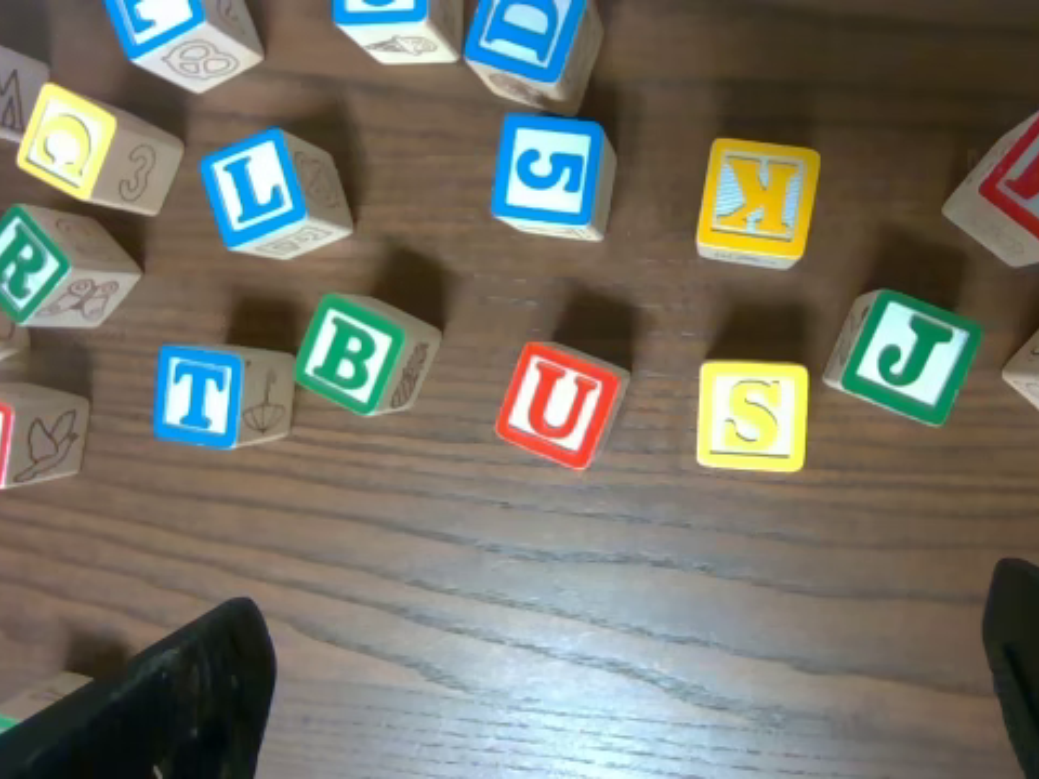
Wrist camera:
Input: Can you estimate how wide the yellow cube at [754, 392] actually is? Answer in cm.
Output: 2.9 cm
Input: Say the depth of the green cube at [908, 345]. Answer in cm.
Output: 19.0 cm
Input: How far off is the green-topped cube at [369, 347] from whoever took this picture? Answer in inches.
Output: 8.4 in
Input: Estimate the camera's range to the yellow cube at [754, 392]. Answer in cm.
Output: 19.7 cm
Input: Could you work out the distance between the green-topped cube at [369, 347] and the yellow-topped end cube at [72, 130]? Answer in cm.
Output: 12.3 cm
